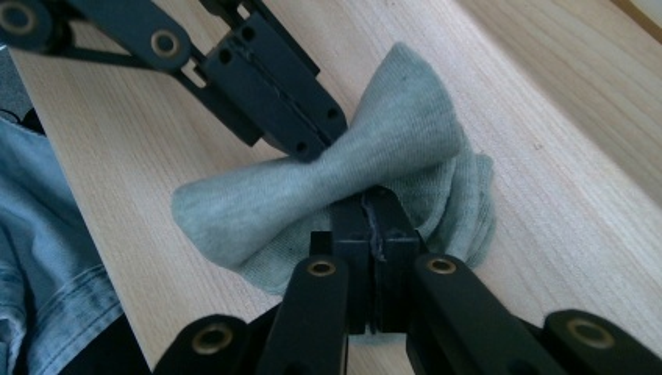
Q1. What distance is point (603, 242) from the camera at (centimetres)?
A1. About 11.1 cm.

Q2. Find which of the sock at (391, 117) and point (127, 332) lies farther from the camera.
A2. Point (127, 332).

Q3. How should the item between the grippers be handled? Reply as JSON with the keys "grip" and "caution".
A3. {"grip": "pinch a fold of the fabric firmly enough that it does not slip", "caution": "avoid pulling hard in opposite directions, which could stretch the knit"}

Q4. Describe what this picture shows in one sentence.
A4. Two black jointed grippers are at a grey-green knit fabric item that looks like a sock on a light wood-grain surface, with someone's blue denim clothing at the left edge.

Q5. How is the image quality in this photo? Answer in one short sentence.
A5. The photo is a little soft and grainy, but the main objects are easy to make out.

Q6. Checking: how far is point (255, 238) from my camera right now (centimetres)?
A6. About 8.3 cm.

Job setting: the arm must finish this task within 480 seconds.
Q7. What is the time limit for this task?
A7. 480 seconds

